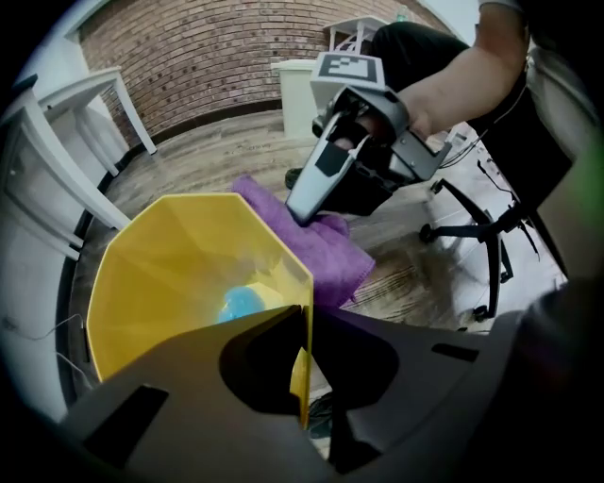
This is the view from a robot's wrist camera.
Seen from the camera, pixel (390, 266) lies at a depth of 39 centimetres.
A string stretched from pixel (390, 266) to pixel (403, 160) would measure 38 centimetres.
Pixel (198, 188) sits 52 centimetres from the camera.
The distance between the camera and pixel (403, 160) comes out to 10 centimetres.
The photo places pixel (277, 143) at a depth of 70 centimetres.
Weighing pixel (192, 258) against pixel (380, 237) for camera distance, the nearer is pixel (192, 258).
The depth of pixel (264, 152) is 65 centimetres.
Measured point to point, pixel (277, 143) and pixel (192, 258) are 77 centimetres apart.
